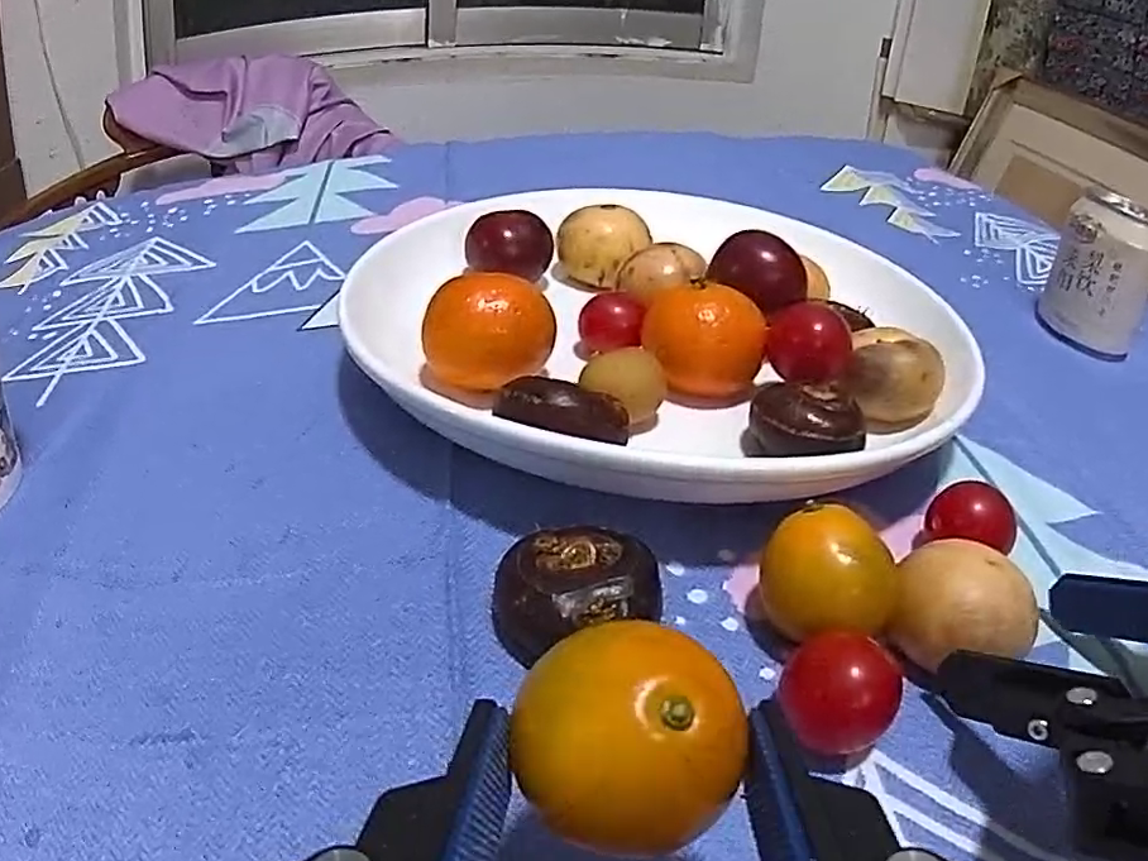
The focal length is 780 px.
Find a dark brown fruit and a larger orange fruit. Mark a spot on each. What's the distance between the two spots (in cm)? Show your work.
Dark brown fruit: at (561, 580), depth: about 19.3 cm
Larger orange fruit: at (625, 723), depth: about 10.5 cm
Gap across the image: about 2.1 cm
Depth gap = 19.3 - 10.5 = 8.8 cm
Straight-line distance = sqrt(gap across the image^2 + depth gap^2) = sqrt(2.1^2 + 8.8^2) = 9.0 cm
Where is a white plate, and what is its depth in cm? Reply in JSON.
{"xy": [393, 267], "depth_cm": 31.2}
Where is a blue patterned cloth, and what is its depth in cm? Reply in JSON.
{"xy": [218, 626], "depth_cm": 19.7}
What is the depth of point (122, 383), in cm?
28.6
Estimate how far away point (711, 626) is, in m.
0.215
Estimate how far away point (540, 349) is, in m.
0.264
